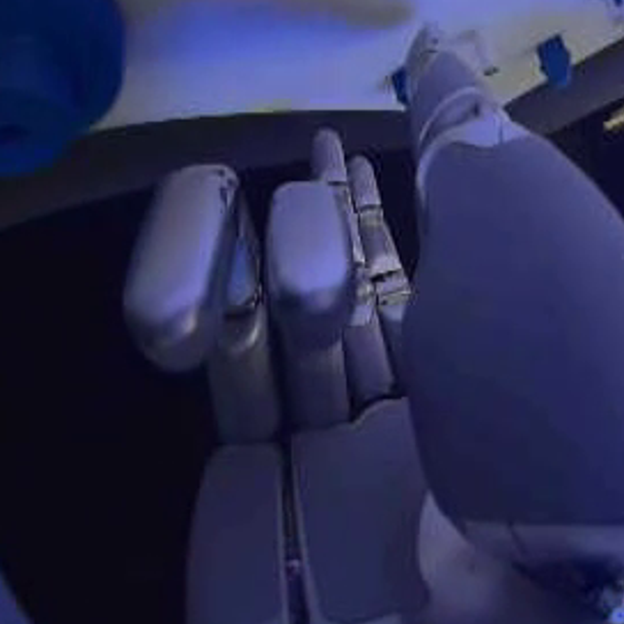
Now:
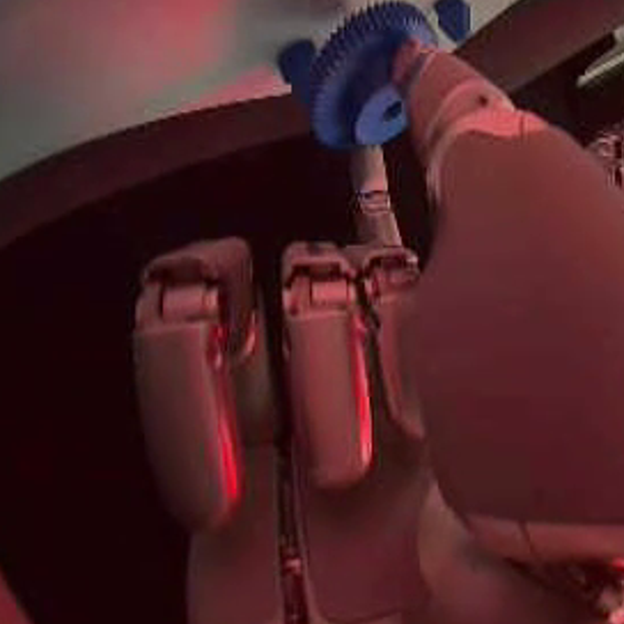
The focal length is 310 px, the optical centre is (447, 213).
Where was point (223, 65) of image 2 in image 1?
[344, 72]
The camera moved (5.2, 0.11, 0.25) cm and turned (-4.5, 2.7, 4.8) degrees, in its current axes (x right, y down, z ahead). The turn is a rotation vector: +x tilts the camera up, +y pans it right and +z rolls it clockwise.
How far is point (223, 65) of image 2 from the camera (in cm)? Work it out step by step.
Match in image 1: (344, 72)
Lens distortion: too large to triangulate
Depth by eye ≈ 12.1 cm
